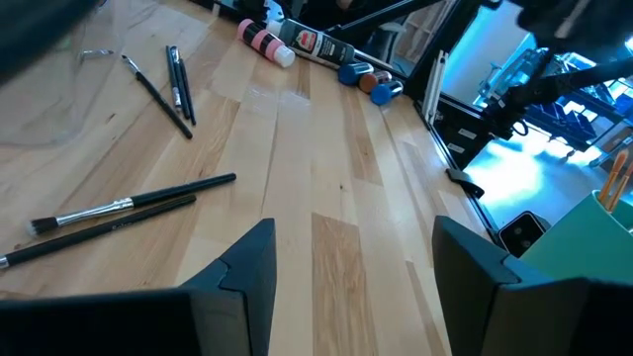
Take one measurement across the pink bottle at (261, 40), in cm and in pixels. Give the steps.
Real span ~ 10.7 cm
Edge pixels: (239, 24), (292, 62)
Span in the image = sqrt((292 - 239)**2 + (62 - 24)**2) = 65 px
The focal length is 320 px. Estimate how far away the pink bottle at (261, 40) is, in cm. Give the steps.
Depth = focal length * real span / span in the image = 320 * 10.7 / 65 = 52.7 cm
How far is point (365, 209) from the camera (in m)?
0.317
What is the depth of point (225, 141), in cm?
30.5
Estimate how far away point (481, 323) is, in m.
0.070
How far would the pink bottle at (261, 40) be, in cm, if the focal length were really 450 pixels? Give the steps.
Depth = focal length * real span / span in the image = 450 * 10.7 / 65 = 74.1 cm
